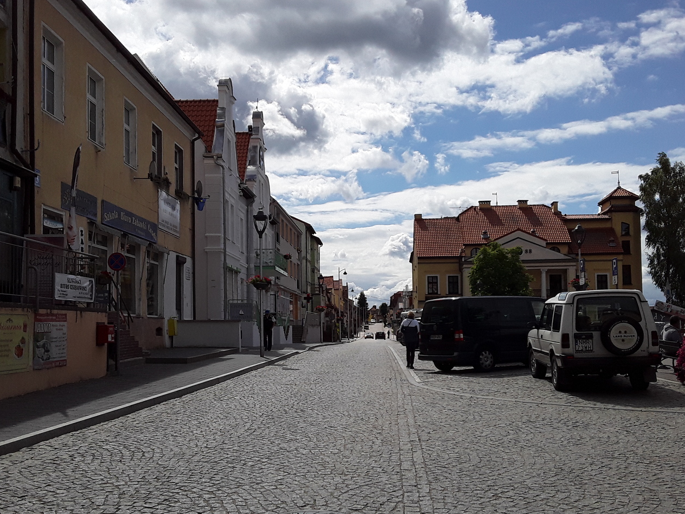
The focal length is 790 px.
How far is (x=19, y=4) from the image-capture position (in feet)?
55.4

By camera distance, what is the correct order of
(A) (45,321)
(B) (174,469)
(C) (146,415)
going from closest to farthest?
1. (B) (174,469)
2. (C) (146,415)
3. (A) (45,321)

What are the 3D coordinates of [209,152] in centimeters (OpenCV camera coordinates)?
(-611, -477, 3610)

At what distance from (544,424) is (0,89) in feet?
40.3

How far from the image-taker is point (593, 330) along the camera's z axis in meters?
14.0

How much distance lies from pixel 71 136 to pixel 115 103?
4126mm

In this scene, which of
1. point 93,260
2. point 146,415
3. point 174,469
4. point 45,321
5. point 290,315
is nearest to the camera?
point 174,469

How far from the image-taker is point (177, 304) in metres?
30.3

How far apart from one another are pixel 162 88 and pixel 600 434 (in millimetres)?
21415

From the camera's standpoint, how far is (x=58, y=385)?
14493 millimetres

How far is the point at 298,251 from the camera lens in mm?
75866

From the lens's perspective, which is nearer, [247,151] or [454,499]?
[454,499]

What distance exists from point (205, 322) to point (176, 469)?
883 inches

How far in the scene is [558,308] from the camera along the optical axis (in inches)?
583

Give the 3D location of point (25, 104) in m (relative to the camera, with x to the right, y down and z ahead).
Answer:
(-6.78, -3.25, 16.89)

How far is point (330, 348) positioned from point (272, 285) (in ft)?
33.9

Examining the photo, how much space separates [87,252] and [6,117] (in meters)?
5.09

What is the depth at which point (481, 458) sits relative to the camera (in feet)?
25.8

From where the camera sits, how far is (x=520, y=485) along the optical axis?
660 cm

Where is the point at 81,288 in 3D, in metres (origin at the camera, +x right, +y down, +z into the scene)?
(-5.15, 0.62, 15.55)

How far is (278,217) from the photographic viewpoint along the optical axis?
60.8 m

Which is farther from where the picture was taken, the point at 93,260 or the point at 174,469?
the point at 93,260

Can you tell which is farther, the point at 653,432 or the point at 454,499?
the point at 653,432
